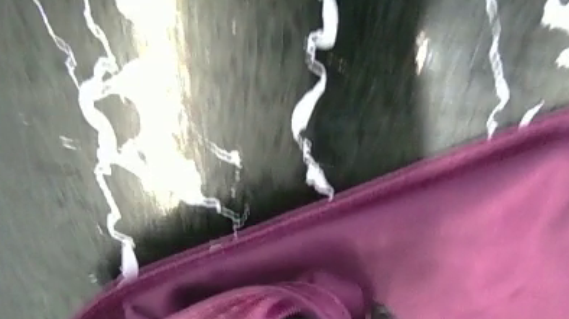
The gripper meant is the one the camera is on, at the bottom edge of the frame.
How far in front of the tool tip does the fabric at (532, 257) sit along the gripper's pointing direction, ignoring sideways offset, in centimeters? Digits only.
1.0
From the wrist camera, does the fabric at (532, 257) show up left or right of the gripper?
right
